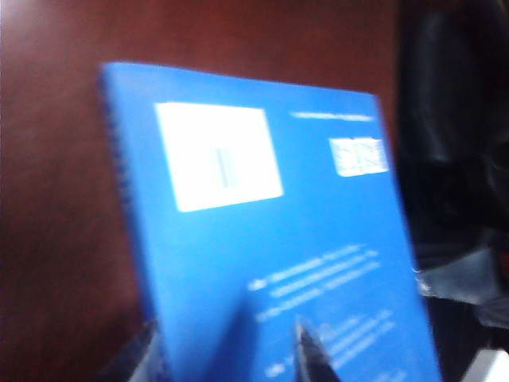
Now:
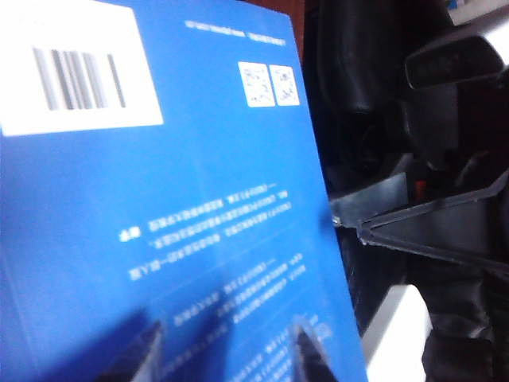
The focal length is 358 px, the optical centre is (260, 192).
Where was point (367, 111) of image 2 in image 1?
[446, 163]
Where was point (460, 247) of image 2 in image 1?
out of view
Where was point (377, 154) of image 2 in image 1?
[457, 207]
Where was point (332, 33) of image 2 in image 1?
[409, 88]
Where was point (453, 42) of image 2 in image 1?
out of view
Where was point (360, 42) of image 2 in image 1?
[438, 96]
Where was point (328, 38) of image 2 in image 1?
[404, 93]
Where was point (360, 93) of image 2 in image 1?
[439, 145]
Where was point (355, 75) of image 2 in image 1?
[433, 127]
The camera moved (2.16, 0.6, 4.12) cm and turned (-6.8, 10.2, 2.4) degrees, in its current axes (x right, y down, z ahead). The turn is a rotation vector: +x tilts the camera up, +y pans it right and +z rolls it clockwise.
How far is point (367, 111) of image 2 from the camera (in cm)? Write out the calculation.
Same point in image 1: (446, 163)
Lens distortion: small
Corrected for the turn = (446, 163) rotated by (6.8, -10.2, -2.4) degrees = (371, 117)
Disparity in y = 117 - 111 = 6 px, too small to triangulate
Depth: about 90.7 cm
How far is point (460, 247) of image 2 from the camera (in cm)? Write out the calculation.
Same point in image 1: out of view, so can't triangulate
Depth: about 17.6 cm
